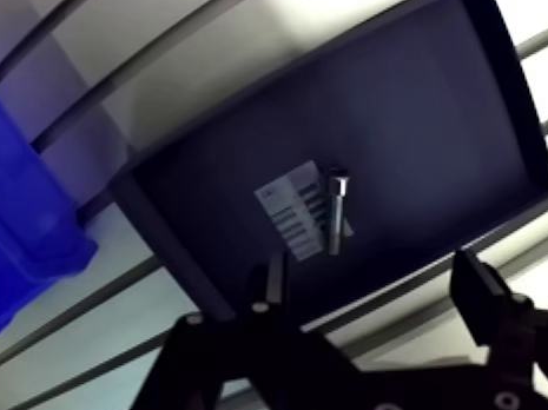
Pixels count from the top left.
To place the blue plastic bin at x=0, y=237 at the black tray at x=398, y=105, the robot would have to move it horizontally to the right in the image.
For the small white label to get to the black tray at x=398, y=105, it must be dragged across the image to the right.
Toward the black tray at x=398, y=105, the small white label must move in the image in this vertical direction: up.
The answer for where the black tray at x=398, y=105 is vertically in the image relative to the blue plastic bin at x=0, y=237 is up.
